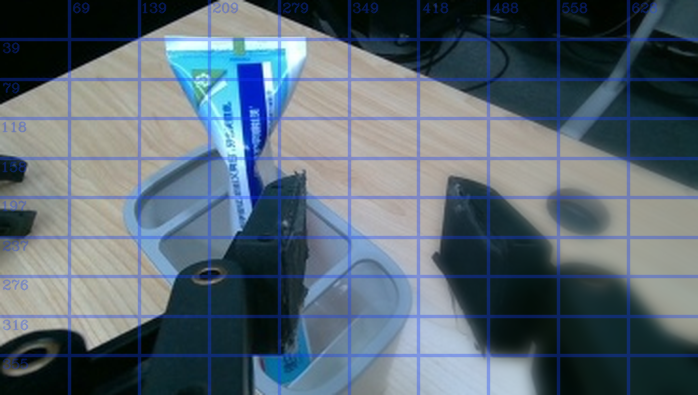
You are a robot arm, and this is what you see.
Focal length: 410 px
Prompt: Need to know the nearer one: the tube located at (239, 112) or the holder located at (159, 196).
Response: tube

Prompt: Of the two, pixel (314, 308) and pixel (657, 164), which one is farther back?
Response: pixel (657, 164)

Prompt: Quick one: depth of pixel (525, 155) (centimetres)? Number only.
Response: 38

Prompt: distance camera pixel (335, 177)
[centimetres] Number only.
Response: 37

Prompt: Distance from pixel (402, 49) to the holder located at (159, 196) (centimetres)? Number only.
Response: 153

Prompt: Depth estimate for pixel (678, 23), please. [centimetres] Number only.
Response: 120

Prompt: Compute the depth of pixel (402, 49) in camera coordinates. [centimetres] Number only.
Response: 160

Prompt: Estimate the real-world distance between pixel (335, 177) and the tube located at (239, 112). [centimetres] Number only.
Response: 20

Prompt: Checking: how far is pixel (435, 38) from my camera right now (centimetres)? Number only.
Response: 161

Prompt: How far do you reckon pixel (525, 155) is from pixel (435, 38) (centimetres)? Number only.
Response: 138

